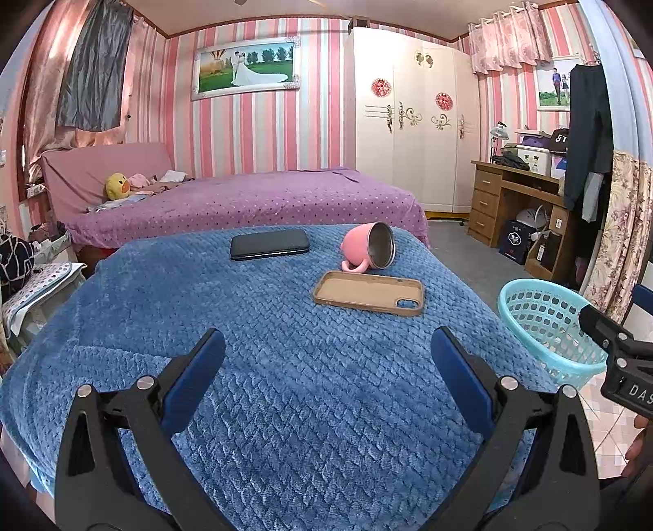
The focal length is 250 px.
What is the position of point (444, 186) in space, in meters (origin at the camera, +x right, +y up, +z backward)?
(1.335, 0.825, -2.546)

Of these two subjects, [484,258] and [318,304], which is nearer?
[318,304]

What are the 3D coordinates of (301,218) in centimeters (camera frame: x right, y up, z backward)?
(-10.8, 18.2, -109.9)

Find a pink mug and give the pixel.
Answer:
(369, 248)

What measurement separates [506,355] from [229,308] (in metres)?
0.349

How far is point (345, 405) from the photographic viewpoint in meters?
0.186

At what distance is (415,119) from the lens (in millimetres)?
2223

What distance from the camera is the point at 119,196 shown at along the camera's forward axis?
1399mm

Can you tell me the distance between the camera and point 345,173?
2126 millimetres

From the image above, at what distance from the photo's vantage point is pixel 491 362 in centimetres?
21.0

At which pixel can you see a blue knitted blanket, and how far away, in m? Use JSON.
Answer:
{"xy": [286, 368], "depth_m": 0.227}

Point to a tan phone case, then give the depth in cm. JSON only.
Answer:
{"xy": [369, 292], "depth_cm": 34.8}

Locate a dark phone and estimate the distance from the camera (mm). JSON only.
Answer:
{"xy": [269, 244], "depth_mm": 475}

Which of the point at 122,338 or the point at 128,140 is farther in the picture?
the point at 128,140

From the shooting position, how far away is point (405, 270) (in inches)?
15.31

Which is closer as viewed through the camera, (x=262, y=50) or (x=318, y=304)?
(x=318, y=304)

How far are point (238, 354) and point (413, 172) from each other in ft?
8.687

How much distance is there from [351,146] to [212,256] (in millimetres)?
2426

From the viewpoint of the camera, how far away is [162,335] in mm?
251

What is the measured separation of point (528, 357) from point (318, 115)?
3065 millimetres

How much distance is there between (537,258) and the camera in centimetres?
139.4
